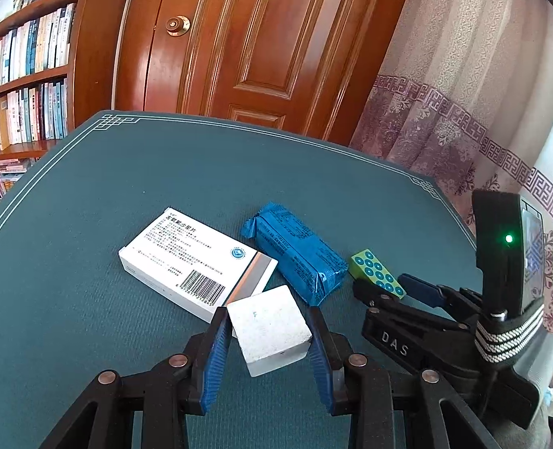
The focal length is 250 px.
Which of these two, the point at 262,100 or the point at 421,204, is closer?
the point at 421,204

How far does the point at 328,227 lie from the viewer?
0.873 feet

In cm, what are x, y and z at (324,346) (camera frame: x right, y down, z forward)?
(1.8, 4.6, 8.4)

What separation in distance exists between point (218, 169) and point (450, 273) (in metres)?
0.34

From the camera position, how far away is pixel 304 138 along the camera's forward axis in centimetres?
45.4

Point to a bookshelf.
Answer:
(15, 87)

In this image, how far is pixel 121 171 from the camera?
9.66 inches

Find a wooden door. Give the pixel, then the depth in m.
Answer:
[261, 47], 0.621 m

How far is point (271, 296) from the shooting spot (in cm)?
10.7

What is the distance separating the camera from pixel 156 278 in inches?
5.62

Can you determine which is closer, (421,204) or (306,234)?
(306,234)

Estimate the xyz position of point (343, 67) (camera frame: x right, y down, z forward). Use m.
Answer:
(0.220, -0.525, 0.682)

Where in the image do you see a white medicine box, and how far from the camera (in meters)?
[184, 260], 0.159 meters

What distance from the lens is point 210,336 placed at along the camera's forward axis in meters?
0.09

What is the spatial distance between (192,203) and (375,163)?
390 mm

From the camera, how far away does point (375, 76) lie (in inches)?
27.47

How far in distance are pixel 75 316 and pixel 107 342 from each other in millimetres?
33

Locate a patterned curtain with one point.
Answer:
[470,107]

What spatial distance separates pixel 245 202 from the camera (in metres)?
0.26

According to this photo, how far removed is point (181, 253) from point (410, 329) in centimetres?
15.7

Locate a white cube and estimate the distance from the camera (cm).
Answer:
(269,334), 9.4 cm

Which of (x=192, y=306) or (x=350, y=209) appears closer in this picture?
(x=192, y=306)

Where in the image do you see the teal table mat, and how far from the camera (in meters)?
(108, 191), 0.216 meters
